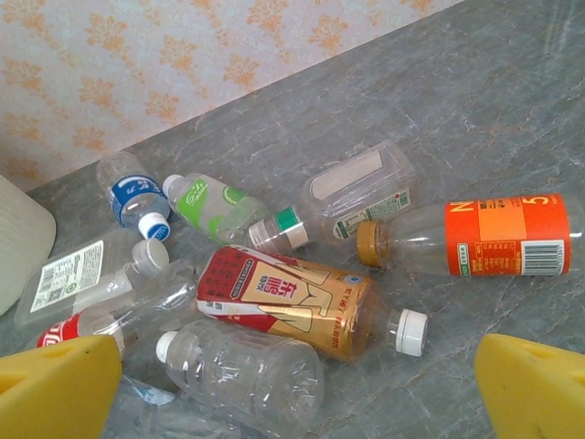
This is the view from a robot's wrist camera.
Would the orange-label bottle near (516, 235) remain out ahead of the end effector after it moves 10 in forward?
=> No.
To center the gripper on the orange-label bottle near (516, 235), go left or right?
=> Right, as far as I can tell.
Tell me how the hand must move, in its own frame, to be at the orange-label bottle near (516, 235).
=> Move 5.9 in right, 1.8 in down and 5.6 in forward.
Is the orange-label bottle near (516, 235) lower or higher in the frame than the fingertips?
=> The orange-label bottle near (516, 235) is higher in the frame.
